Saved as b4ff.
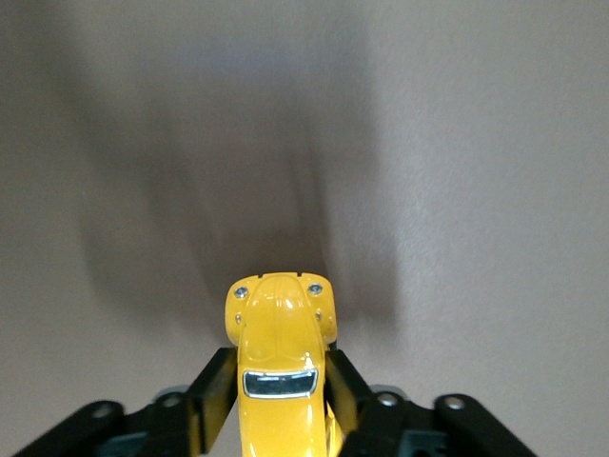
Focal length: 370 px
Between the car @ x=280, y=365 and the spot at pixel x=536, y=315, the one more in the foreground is the car @ x=280, y=365.
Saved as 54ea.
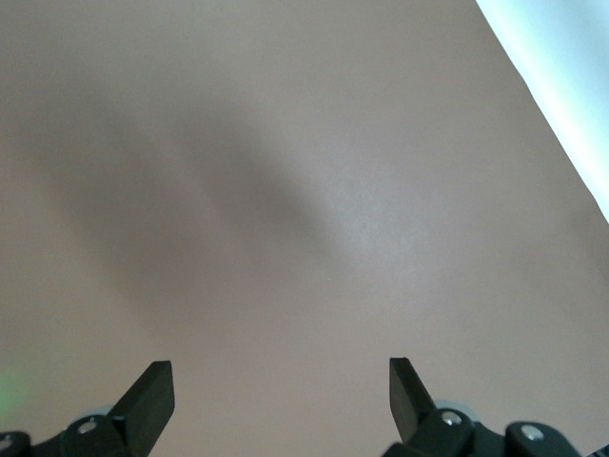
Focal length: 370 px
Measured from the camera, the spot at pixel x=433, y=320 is 21.8 inches away.
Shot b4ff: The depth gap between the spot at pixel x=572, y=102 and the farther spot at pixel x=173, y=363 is 1.0 inches.
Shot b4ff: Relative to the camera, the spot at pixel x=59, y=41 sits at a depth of 5.8 inches.
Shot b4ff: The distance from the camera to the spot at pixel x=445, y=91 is 5.7 inches.
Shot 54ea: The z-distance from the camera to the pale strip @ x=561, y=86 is 20.3 inches.
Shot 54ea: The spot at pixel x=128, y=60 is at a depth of 20.9 inches.
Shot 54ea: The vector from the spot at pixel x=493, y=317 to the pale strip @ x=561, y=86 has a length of 13.6 inches.
